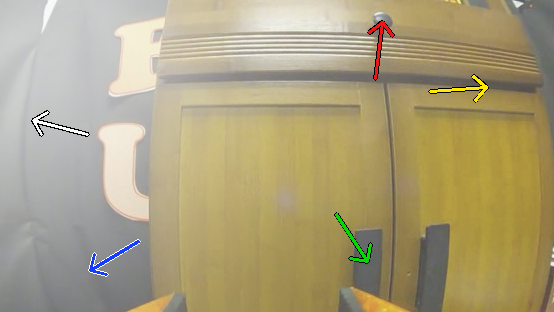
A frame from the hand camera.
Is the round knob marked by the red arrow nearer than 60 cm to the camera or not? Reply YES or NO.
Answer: YES
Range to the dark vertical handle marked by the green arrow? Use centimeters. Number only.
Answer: 31.4
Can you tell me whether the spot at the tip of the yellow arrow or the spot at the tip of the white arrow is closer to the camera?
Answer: spot at the tip of the yellow arrow
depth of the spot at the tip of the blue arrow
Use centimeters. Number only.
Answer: 85.9
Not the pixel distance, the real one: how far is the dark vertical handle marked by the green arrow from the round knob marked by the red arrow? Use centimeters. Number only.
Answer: 32.8
